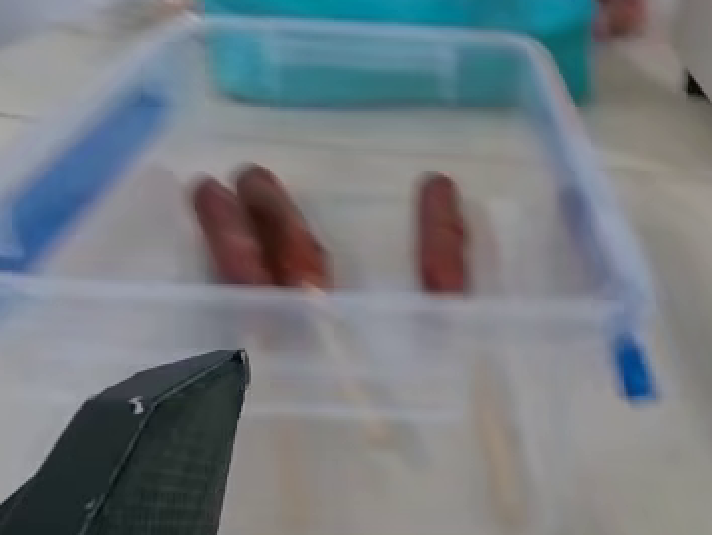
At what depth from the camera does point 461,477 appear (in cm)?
20.5

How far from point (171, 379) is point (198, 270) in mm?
193

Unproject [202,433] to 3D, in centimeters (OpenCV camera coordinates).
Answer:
(-1.7, 1.8, 8.9)

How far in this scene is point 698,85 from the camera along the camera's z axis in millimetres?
477

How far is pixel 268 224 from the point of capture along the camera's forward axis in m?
0.267

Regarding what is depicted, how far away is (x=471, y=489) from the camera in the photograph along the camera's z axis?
202 mm

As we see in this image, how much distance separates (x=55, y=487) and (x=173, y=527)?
15 mm

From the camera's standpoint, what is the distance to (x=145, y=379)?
0.284ft

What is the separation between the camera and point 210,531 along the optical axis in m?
0.092

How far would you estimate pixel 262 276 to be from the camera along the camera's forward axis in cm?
24.8

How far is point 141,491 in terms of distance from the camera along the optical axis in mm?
72

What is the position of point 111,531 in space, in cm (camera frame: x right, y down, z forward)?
(-2.0, 2.2, 6.6)

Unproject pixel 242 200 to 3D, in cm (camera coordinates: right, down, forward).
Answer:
(-3.7, -2.2, 27.6)

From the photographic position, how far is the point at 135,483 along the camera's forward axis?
2.79 inches
